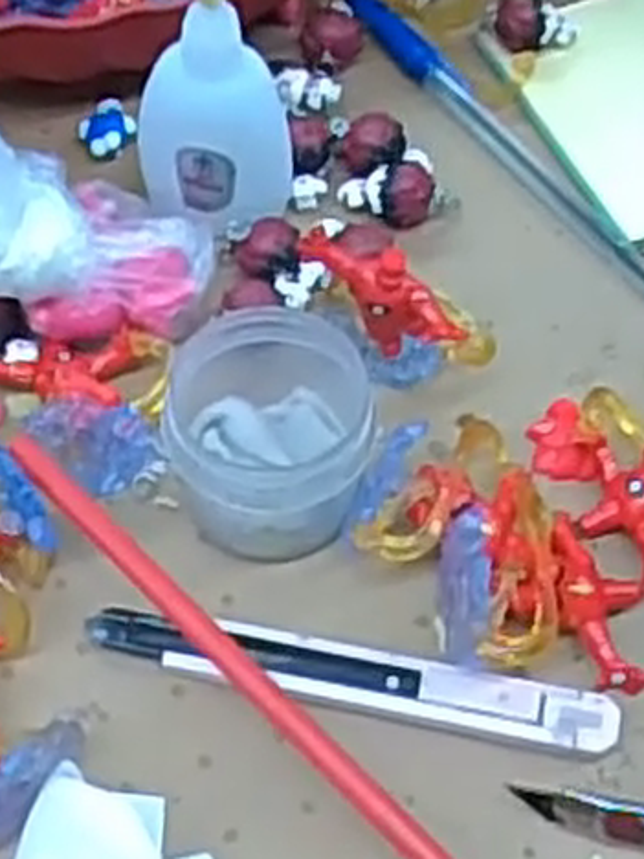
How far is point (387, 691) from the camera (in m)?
0.360
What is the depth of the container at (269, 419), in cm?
39.0
